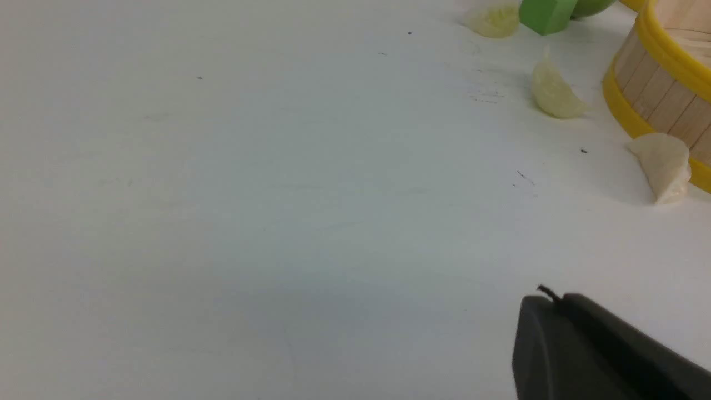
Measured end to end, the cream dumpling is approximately 4.9 centimetres.
